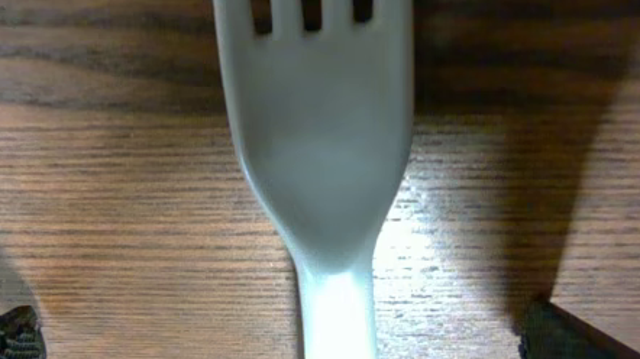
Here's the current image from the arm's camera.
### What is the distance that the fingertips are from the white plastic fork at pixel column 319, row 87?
approx 55 millimeters

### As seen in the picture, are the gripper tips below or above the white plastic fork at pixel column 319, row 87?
below

